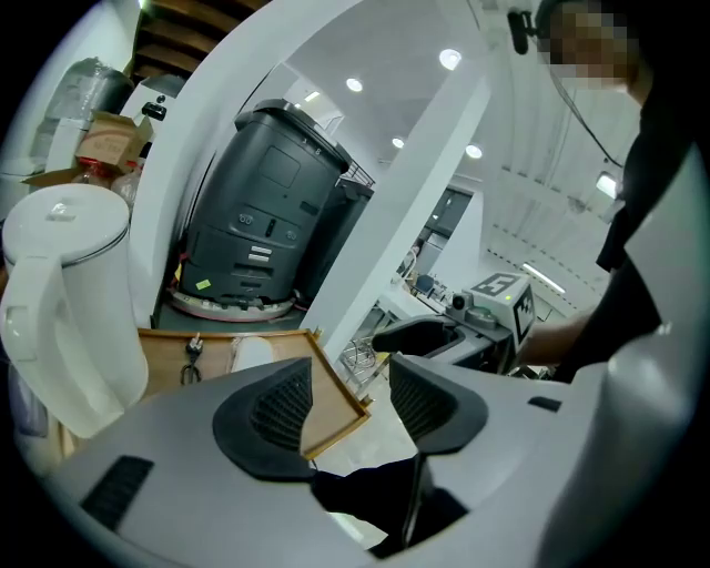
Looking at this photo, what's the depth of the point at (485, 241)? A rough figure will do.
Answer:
Approximately 146 inches.
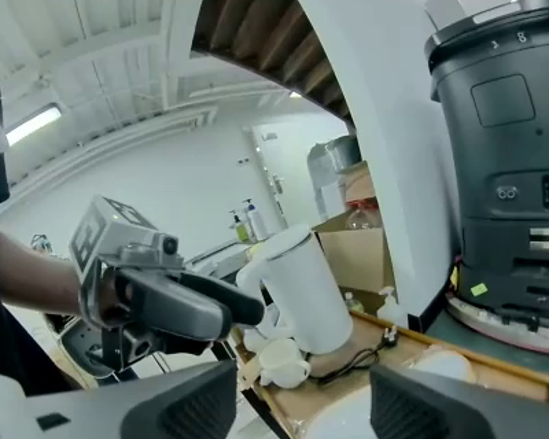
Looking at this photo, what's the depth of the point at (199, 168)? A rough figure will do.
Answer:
Approximately 123 inches.
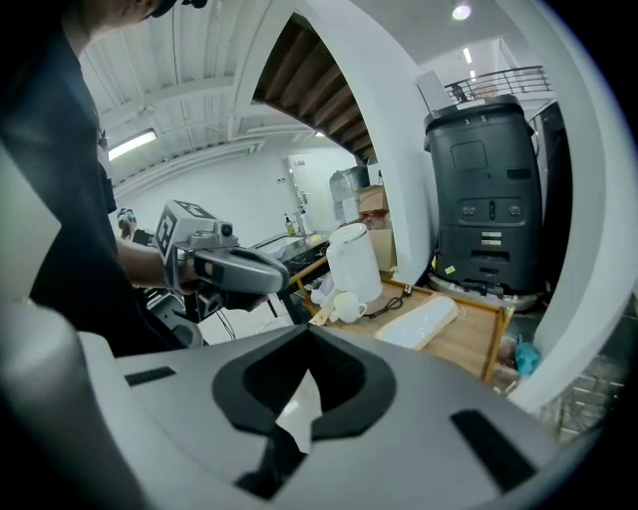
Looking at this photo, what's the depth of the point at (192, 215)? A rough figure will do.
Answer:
Approximately 6 inches.
